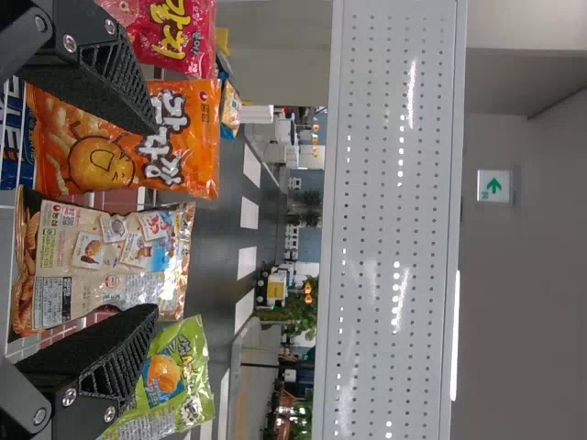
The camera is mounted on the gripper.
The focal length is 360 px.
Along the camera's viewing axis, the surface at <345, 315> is 502 millimeters out.
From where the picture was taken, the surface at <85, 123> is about 418 millimeters away.
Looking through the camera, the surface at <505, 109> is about 2279 millimeters away.
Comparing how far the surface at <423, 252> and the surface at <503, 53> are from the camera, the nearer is the surface at <423, 252>.
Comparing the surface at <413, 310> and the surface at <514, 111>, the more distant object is the surface at <514, 111>.
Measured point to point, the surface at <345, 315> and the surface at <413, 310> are 95 millimeters apart.
